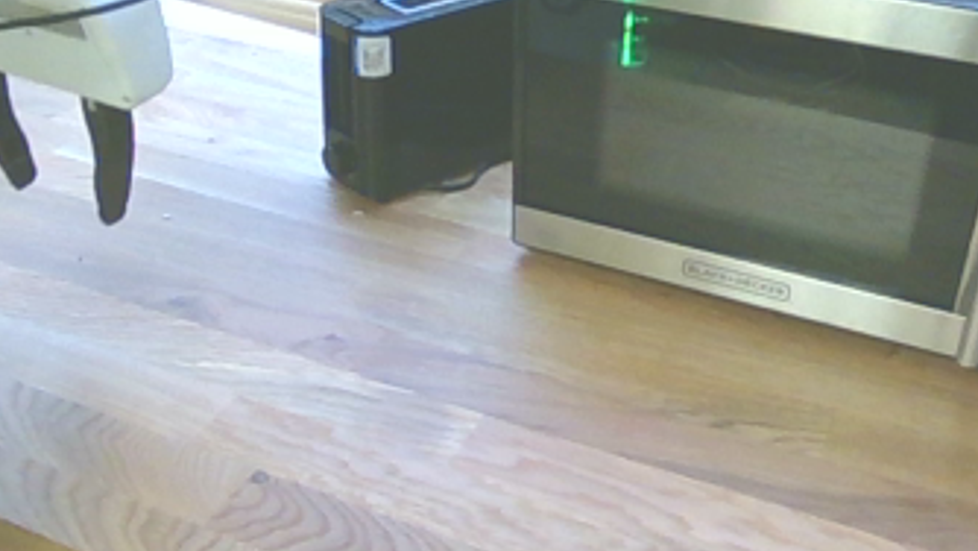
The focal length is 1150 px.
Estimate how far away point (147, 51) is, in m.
0.656
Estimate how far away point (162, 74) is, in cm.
66.9
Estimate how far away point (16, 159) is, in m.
0.769
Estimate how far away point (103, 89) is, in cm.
66.5
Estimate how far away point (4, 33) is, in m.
0.686
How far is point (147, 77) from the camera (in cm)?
66.0
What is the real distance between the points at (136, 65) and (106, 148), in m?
0.078
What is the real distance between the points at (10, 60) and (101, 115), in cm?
6.6
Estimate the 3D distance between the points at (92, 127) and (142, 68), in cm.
6.9
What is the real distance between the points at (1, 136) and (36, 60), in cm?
9.6
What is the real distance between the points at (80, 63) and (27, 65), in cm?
4.7
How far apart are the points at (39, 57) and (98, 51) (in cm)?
5.2
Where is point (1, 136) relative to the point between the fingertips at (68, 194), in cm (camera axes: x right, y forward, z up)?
-4.0, -1.1, 3.8
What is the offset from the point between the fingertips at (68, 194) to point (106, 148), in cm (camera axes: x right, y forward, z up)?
4.5, -5.9, 2.8
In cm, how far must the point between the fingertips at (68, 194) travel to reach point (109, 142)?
8.2
